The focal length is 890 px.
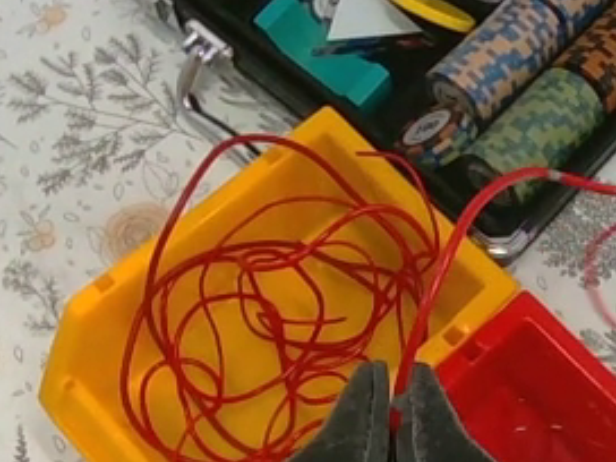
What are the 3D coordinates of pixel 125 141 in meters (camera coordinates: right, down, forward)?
(-0.097, -0.048, 0.496)

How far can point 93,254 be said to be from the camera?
469 mm

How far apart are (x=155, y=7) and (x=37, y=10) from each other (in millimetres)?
89

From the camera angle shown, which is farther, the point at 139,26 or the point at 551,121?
the point at 139,26

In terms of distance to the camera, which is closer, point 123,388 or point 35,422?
point 123,388

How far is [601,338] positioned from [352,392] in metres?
0.325

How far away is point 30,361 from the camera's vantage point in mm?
448

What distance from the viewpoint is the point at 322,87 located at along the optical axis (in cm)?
45.2

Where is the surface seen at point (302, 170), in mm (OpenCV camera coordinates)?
(-2, -26, 396)

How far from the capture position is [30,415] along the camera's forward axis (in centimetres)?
43.6

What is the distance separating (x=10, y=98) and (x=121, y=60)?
64 mm

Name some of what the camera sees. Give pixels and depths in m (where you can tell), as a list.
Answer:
- red cable (583,186)
- red bin (583,433): 0.370 m

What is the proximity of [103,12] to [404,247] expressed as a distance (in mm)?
253

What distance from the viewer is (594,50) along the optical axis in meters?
0.434

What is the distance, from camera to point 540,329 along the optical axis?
343 mm

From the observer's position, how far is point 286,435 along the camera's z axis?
40.9cm

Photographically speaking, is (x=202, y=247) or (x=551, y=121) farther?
(x=551, y=121)

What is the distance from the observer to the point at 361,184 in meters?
0.394
